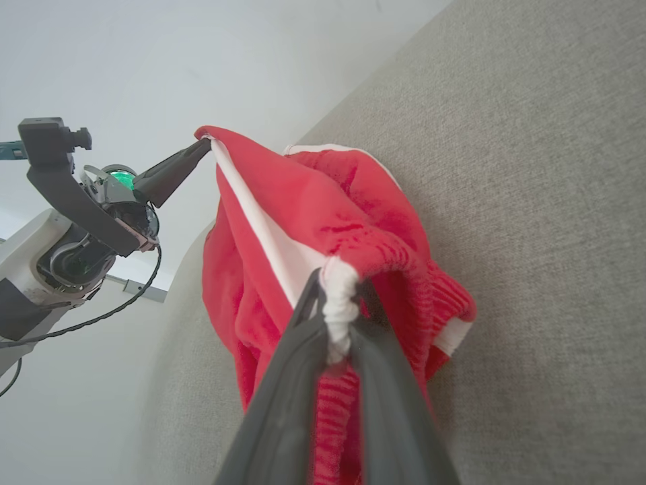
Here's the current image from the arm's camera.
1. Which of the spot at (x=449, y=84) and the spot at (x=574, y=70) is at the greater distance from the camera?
The spot at (x=449, y=84) sits farther back.
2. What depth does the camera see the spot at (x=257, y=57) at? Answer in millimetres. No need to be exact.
Roughly 510 millimetres from the viewpoint.
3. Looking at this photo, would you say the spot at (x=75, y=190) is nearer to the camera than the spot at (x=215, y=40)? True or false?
True
